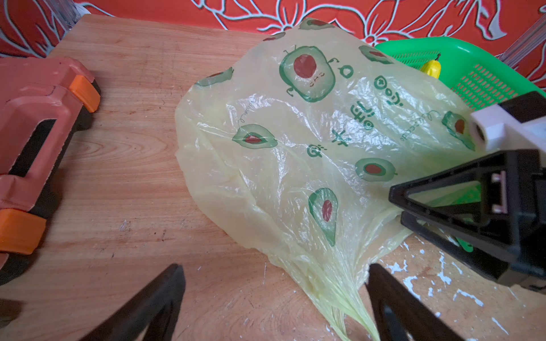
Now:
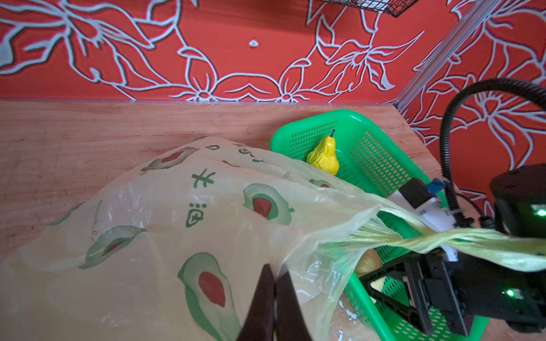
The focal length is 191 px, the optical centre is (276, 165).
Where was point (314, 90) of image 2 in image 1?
[402, 33]
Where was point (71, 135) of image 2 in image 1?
[182, 48]
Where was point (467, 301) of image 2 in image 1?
moved
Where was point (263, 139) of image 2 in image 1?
hidden
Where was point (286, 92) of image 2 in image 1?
[371, 33]
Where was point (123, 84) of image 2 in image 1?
[221, 12]
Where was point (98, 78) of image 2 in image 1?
[202, 4]
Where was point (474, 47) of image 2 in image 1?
out of view
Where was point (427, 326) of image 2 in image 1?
moved
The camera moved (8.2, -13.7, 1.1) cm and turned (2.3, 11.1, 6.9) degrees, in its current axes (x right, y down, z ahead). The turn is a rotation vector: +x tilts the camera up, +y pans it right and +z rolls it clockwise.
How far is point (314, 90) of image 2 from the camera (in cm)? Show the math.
Match in image 1: (402, 33)
Lens distortion: small, but non-square pixels can throw off triangulation
Depth ≈ 57.2 cm
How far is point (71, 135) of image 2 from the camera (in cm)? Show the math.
Match in image 1: (182, 48)
Lens distortion: small, but non-square pixels can throw off triangulation
Depth ≈ 36.1 cm
